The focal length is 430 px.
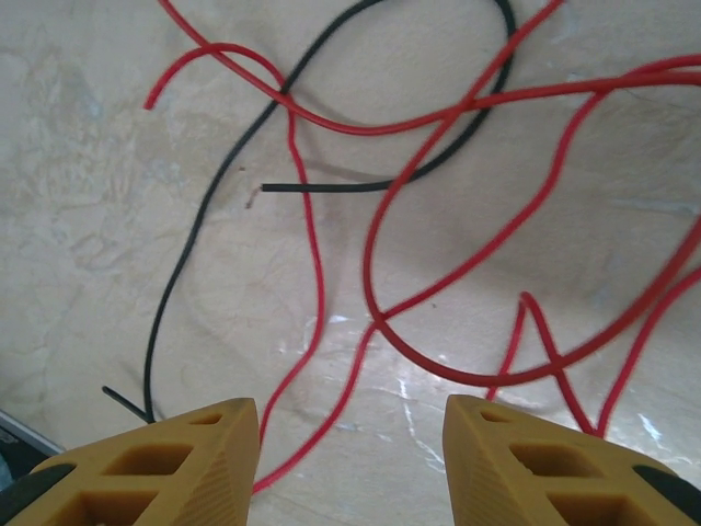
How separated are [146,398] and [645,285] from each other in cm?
23.5

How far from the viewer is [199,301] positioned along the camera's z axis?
211mm

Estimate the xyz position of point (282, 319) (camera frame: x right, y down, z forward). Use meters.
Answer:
(-0.029, 0.026, 0.191)

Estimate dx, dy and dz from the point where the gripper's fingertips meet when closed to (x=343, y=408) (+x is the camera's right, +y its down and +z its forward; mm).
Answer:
(-3, 29, 90)

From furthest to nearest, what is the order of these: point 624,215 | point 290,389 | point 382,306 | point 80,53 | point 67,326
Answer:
point 67,326, point 80,53, point 290,389, point 382,306, point 624,215

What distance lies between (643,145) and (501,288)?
0.061m

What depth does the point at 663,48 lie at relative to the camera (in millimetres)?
124

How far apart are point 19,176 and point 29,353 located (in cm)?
11.3

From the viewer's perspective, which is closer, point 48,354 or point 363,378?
point 363,378

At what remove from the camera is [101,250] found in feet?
0.778

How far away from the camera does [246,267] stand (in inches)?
7.73

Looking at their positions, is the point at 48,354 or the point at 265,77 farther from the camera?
the point at 48,354

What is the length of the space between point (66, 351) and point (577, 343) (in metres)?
0.278

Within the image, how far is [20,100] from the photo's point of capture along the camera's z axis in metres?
0.252

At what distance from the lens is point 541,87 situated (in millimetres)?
138

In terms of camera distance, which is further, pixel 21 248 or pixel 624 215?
pixel 21 248

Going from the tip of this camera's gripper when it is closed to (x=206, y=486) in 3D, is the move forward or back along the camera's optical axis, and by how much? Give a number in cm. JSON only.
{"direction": "back", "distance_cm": 3.0}

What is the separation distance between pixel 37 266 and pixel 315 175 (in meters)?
0.203

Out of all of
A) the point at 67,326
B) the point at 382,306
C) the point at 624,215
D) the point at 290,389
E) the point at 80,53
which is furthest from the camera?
the point at 67,326

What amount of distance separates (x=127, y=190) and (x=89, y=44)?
0.078 m

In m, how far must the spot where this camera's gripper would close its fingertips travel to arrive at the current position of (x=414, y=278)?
0.079

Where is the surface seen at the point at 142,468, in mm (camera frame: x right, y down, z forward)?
(-35, 35, 72)

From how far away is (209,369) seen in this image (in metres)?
0.214

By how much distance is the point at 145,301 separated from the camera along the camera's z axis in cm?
22.7

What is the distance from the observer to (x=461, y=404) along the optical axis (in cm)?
8.4

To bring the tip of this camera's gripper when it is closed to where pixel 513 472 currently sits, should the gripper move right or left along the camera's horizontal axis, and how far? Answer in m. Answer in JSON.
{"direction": "right", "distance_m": 0.023}

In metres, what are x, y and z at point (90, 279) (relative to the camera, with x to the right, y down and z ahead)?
(-0.147, 0.011, 0.244)
